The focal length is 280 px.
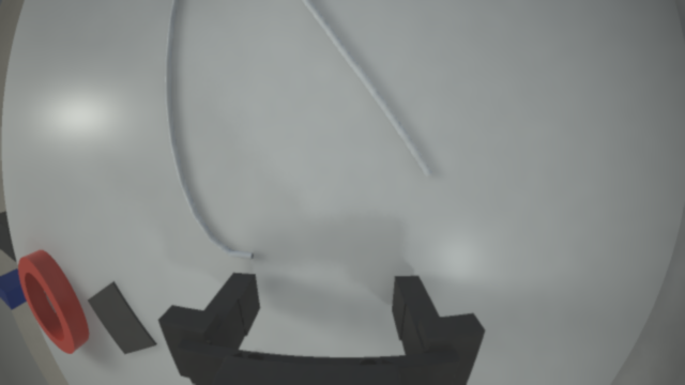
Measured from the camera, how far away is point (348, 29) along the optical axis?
11.5 centimetres

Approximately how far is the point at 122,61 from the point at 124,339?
0.210 metres

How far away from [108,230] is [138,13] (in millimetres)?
144

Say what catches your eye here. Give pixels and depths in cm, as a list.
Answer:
- tile (120, 320): 15.3 cm

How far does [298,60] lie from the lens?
11.9 centimetres

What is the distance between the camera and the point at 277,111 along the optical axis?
12.4 centimetres

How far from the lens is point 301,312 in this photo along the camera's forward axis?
14.1 cm

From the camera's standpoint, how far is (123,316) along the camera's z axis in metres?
0.152

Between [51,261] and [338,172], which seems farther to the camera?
[51,261]

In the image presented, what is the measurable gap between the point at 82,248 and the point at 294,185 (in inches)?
7.35

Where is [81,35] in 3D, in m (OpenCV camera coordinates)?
(-0.195, -0.117, 0.119)

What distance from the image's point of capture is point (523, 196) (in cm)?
12.4

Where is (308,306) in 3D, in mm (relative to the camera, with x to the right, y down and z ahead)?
(-18, 61, 140)

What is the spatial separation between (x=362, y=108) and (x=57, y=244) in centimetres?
27.5

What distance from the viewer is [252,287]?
0.407ft

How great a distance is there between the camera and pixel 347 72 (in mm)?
119
